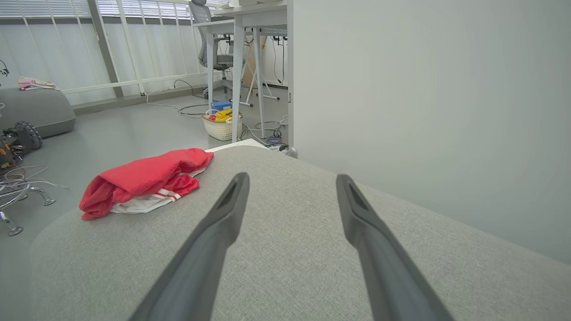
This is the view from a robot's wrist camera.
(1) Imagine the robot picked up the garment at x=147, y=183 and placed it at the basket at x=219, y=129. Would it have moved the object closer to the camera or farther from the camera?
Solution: Farther.
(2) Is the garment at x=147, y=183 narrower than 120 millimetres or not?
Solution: Yes.
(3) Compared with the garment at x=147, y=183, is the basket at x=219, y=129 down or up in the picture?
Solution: Up.
